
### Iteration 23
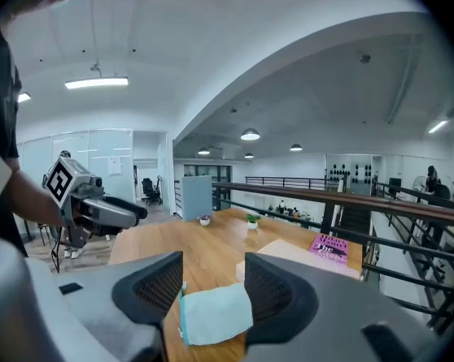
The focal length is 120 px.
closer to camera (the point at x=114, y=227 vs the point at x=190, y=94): the point at x=114, y=227
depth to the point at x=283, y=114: 410 cm
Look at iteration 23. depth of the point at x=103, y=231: 16 cm

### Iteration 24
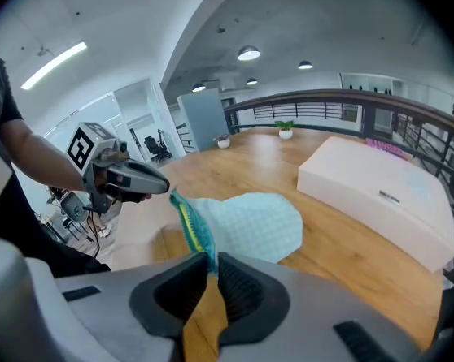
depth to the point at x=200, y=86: 406 cm
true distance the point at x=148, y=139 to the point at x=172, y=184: 545 cm
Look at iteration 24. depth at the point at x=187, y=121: 61 cm
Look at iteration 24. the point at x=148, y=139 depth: 452 cm
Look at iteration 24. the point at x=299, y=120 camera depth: 526 cm
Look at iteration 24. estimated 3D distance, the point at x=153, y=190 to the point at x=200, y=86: 541 cm
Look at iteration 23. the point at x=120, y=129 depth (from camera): 230 cm
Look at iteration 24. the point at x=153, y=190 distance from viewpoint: 18 cm
